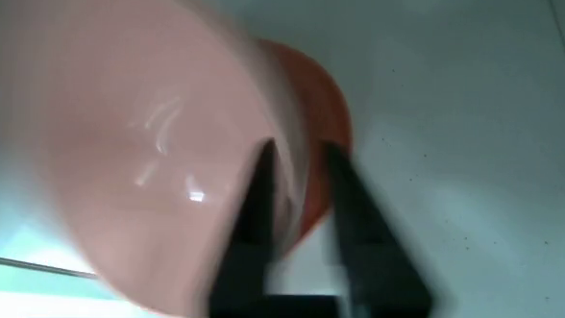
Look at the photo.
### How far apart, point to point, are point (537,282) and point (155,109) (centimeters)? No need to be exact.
22cm

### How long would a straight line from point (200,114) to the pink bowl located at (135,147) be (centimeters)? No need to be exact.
4cm

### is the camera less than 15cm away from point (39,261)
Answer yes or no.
No

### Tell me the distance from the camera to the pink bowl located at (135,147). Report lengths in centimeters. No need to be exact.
16cm

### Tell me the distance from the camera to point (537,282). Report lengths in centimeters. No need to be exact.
17cm

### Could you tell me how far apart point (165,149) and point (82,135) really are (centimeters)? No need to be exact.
4cm

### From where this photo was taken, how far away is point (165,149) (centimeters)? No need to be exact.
16cm

